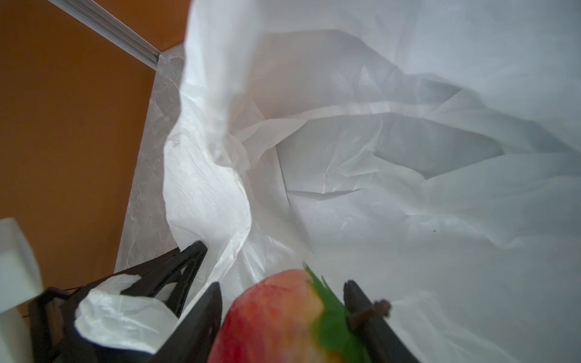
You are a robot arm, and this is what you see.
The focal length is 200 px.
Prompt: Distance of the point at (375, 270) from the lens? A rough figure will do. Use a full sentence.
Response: From the lens, the point at (375, 270) is about 243 mm away.

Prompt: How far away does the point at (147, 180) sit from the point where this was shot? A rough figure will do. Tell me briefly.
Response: The scene depth at the point at (147, 180) is 509 mm.

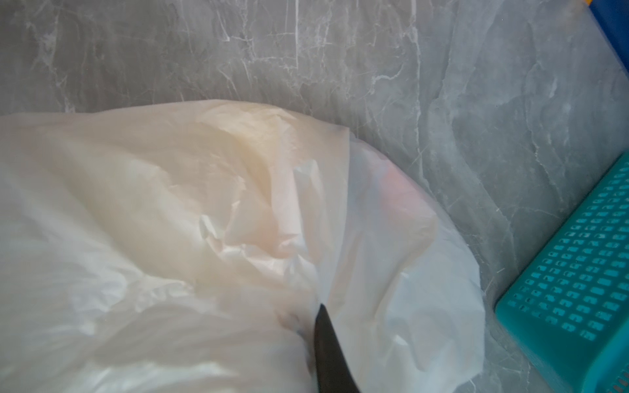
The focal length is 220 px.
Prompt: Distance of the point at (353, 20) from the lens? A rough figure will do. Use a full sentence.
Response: From the lens, the point at (353, 20) is about 234 mm away.

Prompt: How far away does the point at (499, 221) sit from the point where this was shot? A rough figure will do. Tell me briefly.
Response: The scene depth at the point at (499, 221) is 273 mm.

